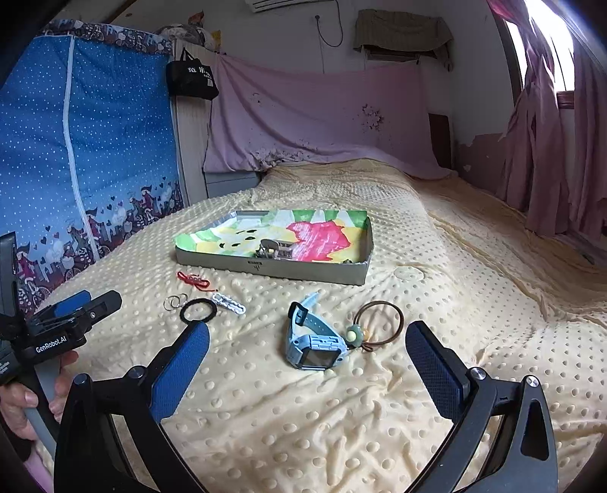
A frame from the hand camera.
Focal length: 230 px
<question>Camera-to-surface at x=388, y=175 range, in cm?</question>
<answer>114.2 centimetres</answer>
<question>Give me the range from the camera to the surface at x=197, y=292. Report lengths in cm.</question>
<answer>31.9 centimetres</answer>
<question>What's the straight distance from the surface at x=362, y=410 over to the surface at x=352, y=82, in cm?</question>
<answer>197.6 centimetres</answer>
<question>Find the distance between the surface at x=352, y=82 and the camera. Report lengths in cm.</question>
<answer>142.7 centimetres</answer>
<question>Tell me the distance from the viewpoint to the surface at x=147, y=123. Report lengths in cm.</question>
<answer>88.1 centimetres</answer>
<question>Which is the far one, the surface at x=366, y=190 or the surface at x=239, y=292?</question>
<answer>The surface at x=366, y=190</answer>
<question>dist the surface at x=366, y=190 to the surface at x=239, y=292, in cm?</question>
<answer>72.9 centimetres</answer>
